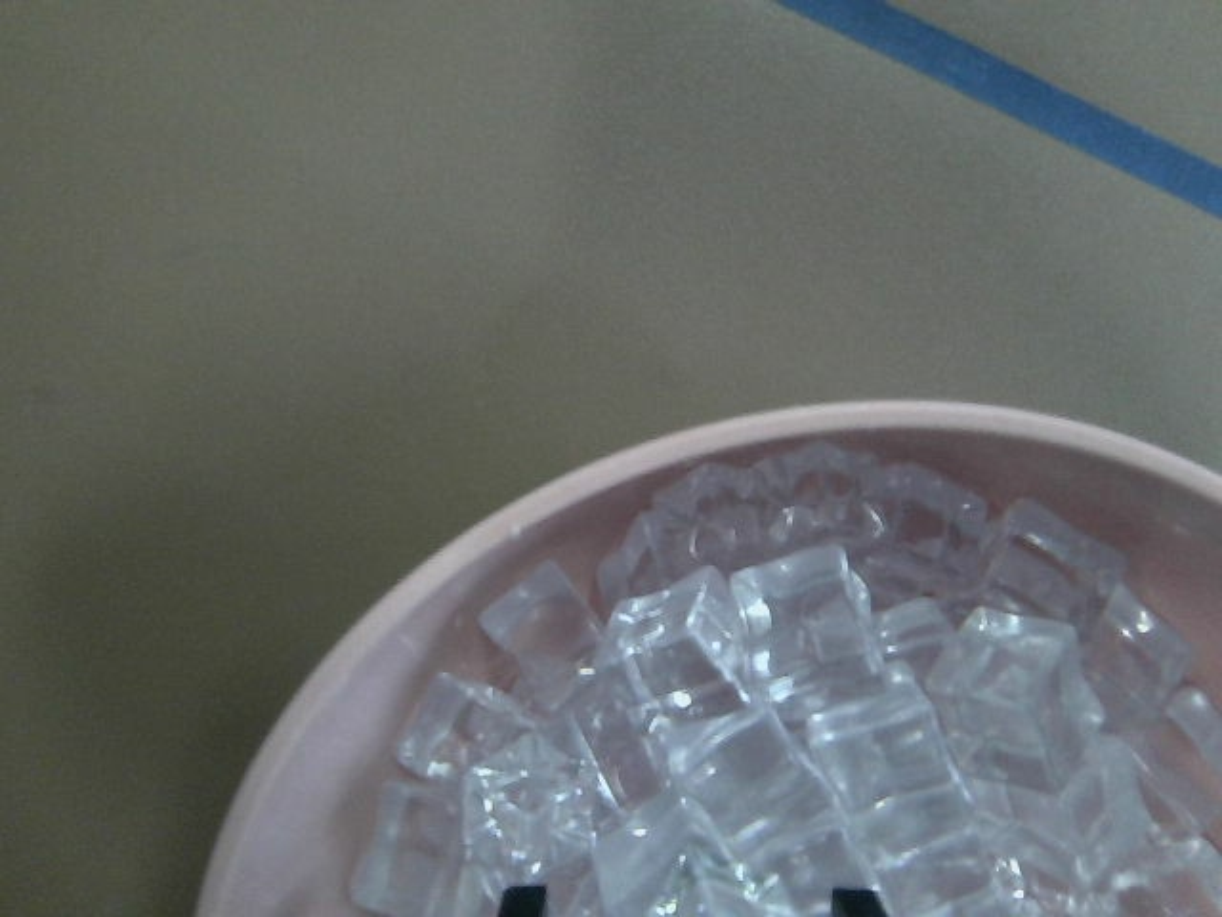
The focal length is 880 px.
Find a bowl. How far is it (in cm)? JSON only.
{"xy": [298, 822], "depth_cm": 14.8}
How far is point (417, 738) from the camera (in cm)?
18.0
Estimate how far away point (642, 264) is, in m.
0.21
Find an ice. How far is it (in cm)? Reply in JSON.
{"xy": [464, 721], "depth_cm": 17.7}
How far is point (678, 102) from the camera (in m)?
0.20
